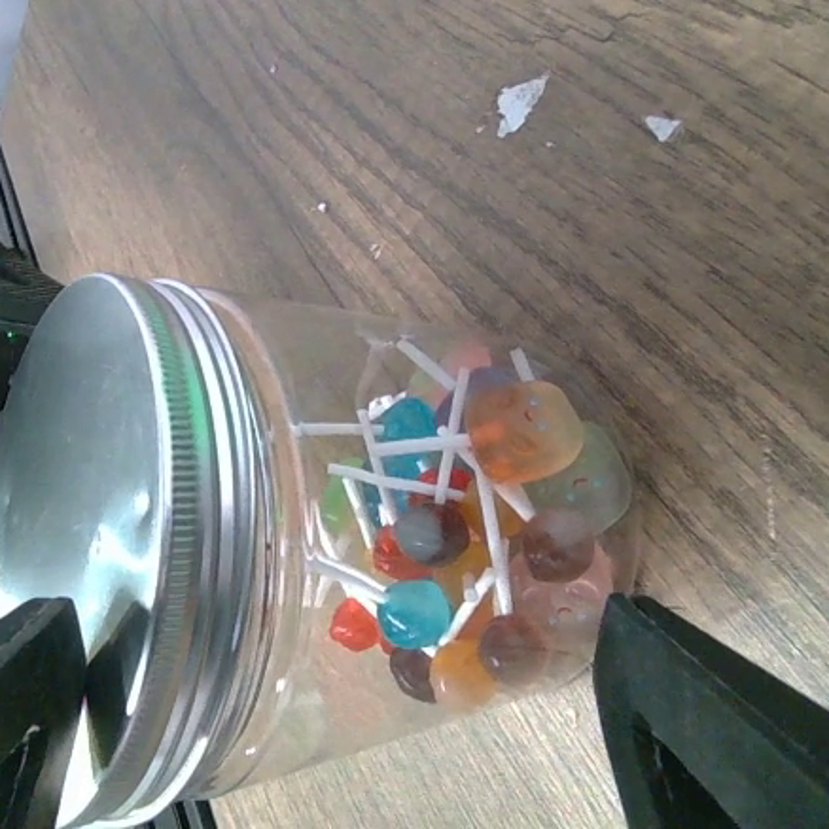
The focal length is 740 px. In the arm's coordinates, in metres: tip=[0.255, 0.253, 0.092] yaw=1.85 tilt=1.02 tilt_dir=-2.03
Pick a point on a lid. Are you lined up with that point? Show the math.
Lid: at (118, 474)
Where the gripper would land if it went straight down: (339, 641)
Error right in the image ≈ -0.020 m
Error up in the image ≈ 0.021 m
Image right, in the arm's axes = (cos(yaw), sin(yaw)) = (cos(1.85), sin(1.85)) = (-0.276, 0.961)
Image up, in the arm's axes = (-sin(yaw), cos(yaw)) = (-0.961, -0.276)
Move = error right × image right + error up × image up = -0.020 × (-0.276, 0.961) + 0.021 × (-0.961, -0.276) = (-0.015, -0.025) m
Target = tip + move = (0.255, 0.253) + (-0.015, -0.025) = (0.240, 0.228) m
Distance to move = √((-0.015)² + (-0.025)²) = 0.029 m
Lined up (within 0.02 m)? 0.029 ≥ 0.02, so no
